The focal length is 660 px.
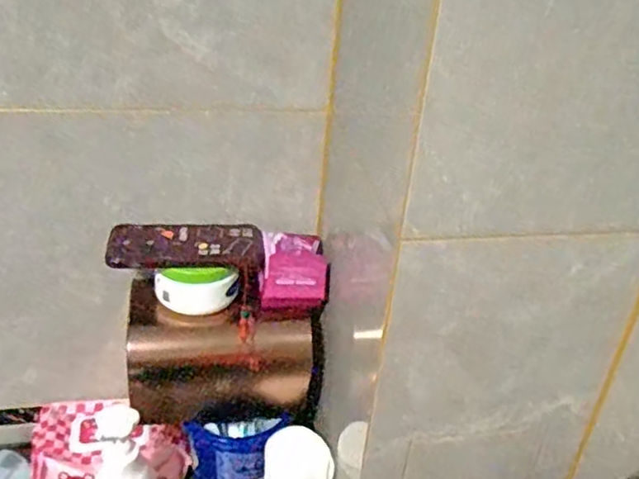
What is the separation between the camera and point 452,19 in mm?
412

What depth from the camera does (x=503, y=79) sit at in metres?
0.442

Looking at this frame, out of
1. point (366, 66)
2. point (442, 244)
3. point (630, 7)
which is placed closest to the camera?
point (630, 7)

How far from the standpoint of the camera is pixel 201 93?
0.684 metres

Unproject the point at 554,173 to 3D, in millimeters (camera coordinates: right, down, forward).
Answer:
(175, -50, 489)

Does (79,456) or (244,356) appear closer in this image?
(244,356)

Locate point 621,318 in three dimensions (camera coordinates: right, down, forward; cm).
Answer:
(26.1, 6.8, 56.7)

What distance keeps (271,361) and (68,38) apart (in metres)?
0.389

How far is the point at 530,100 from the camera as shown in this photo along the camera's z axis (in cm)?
45.5

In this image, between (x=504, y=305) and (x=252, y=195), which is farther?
(x=252, y=195)

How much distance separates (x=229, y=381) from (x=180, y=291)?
113 millimetres

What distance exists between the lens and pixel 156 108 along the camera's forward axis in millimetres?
678

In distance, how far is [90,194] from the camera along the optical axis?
0.714 m

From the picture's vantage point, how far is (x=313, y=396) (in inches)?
31.37

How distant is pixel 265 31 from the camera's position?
2.189 ft

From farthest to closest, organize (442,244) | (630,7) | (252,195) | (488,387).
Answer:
(252,195), (488,387), (442,244), (630,7)

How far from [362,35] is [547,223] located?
286 mm

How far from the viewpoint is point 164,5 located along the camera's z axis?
62.9 centimetres

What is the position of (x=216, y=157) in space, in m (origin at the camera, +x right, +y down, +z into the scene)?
(-0.113, -0.090, 0.723)

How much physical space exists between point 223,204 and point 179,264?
0.092 meters

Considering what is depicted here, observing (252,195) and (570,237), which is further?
(252,195)

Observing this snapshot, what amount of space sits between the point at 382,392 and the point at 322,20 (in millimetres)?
374

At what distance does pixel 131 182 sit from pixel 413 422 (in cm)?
38.6
